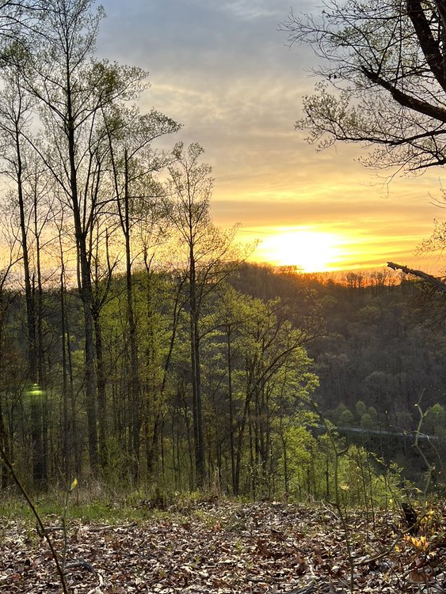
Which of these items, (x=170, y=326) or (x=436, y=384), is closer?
(x=170, y=326)

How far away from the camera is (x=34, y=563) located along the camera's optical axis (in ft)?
19.3

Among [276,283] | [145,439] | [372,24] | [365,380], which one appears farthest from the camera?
[365,380]

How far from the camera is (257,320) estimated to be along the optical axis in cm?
2595

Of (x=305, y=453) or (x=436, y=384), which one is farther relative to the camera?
(x=436, y=384)

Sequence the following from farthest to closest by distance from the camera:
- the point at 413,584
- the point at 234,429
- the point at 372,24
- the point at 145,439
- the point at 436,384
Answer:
the point at 436,384
the point at 234,429
the point at 145,439
the point at 372,24
the point at 413,584

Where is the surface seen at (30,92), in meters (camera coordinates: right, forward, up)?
(-5.76, 17.52, 6.09)

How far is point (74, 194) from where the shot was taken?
692 inches

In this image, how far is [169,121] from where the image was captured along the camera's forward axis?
19240 millimetres

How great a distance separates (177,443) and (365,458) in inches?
1284

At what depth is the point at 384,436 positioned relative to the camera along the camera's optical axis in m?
41.1

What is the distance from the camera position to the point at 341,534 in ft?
21.9

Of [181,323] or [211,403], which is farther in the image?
[211,403]

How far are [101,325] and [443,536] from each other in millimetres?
18424

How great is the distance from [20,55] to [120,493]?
12.4 meters

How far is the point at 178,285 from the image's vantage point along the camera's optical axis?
76.0 ft

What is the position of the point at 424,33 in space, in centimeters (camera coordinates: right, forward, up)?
(193, 594, 253)

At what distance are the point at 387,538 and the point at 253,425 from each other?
23161mm

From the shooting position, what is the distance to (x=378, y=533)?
6525 millimetres

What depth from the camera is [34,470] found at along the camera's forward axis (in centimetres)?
2104

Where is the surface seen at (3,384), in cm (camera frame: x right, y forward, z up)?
(-782, 2043, -311)

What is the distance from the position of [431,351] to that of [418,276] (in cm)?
7388

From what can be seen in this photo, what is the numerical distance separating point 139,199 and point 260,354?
1007 centimetres
